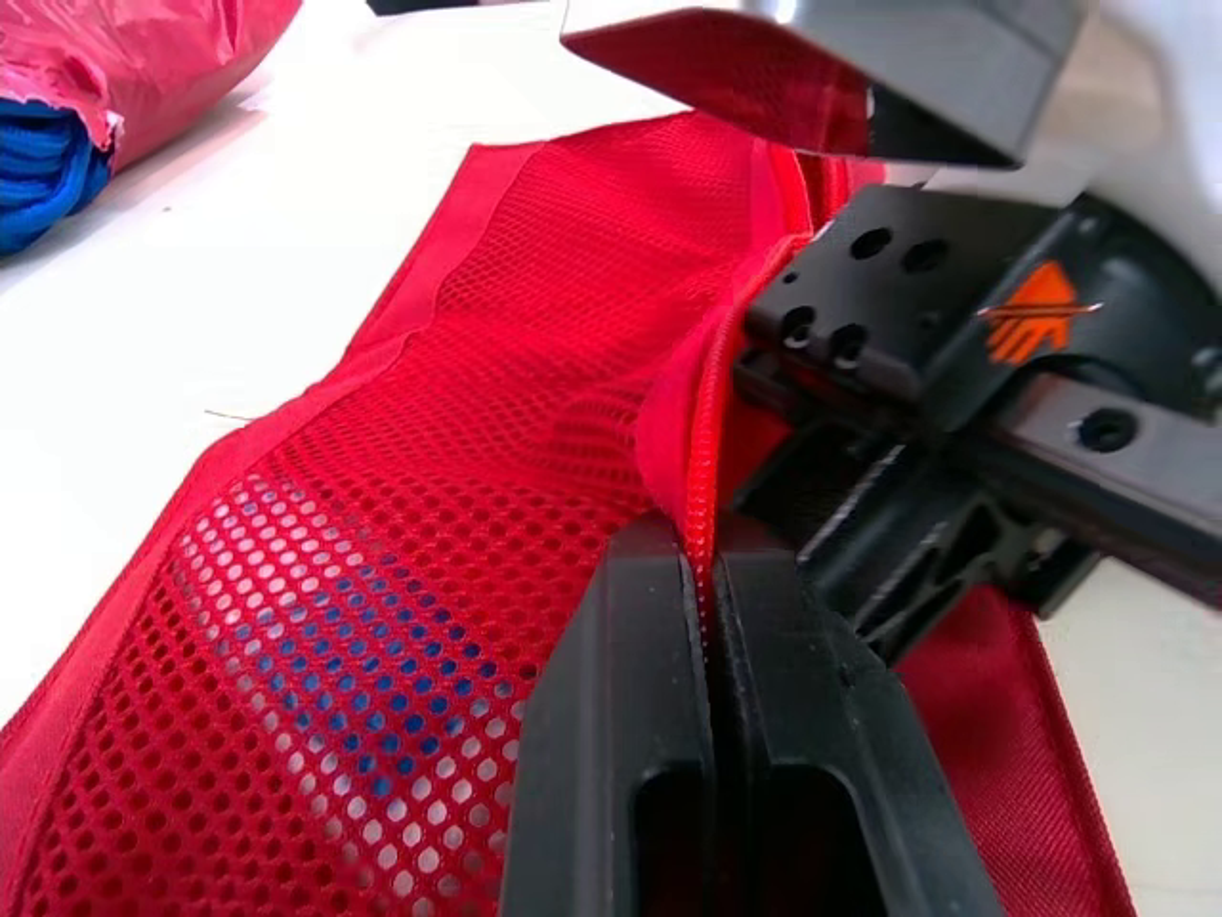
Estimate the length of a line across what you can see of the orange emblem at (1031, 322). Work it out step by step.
True size: about 1.2 cm
Edges: (989, 355), (1074, 290)
Apparent size = sqrt((1074 - 989)^2 + (355 - 290)^2) = 107 px
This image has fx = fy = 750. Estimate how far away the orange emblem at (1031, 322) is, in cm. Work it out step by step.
Depth = focal length * true size / apparent size = 750 * 1.2 / 107 = 8.4 cm
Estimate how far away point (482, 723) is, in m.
0.101
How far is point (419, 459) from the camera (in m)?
0.150
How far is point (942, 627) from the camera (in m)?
0.129
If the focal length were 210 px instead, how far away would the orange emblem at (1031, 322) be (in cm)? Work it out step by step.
Depth = focal length * true size / apparent size = 210 * 1.2 / 107 = 2.4 cm
